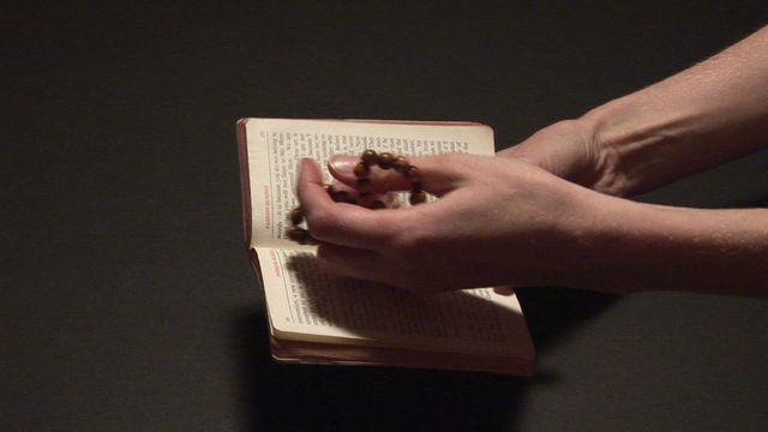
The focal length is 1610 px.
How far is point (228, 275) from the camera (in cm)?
95.0
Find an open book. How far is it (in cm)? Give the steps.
Position in the image: (358, 304)
Edge pixels: (238, 124), (514, 373)
Apparent size = √((514 - 238)² + (373 - 124)²) = 372 px
Actual size ≈ 20.2 cm
Depth = focal length × actual size / apparent size = 1610 × 20.2 / 372 = 87.4 cm
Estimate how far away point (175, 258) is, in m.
0.95
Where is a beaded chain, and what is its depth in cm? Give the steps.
Position in the image: (364, 191)
Edge pixels: (286, 233), (413, 166)
Apparent size = √((413 - 286)² + (233 - 166)²) = 144 px
Actual size ≈ 7.6 cm
Depth = focal length × actual size / apparent size = 1610 × 7.6 / 144 = 85.0 cm
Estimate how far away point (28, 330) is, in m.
0.90
